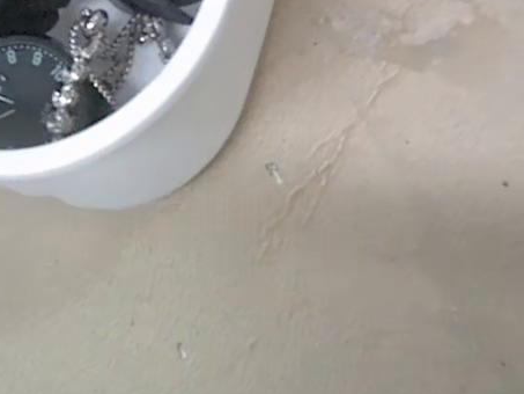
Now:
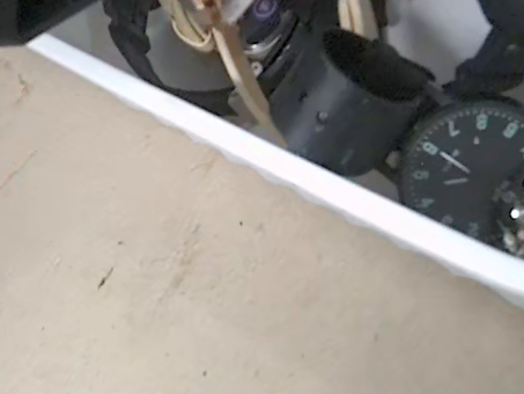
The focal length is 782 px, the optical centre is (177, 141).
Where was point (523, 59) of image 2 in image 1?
out of view
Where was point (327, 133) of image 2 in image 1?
out of view
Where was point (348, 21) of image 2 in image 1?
out of view
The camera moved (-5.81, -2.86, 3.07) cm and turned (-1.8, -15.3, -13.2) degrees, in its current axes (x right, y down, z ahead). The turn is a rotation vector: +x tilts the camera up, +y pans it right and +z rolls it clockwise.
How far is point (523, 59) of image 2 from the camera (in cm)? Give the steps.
In image 1: out of view, so can't triangulate
Depth by eye ~ 20.4 cm
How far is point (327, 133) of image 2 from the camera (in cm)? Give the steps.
In image 1: out of view, so can't triangulate
Depth by eye ~ 18.0 cm
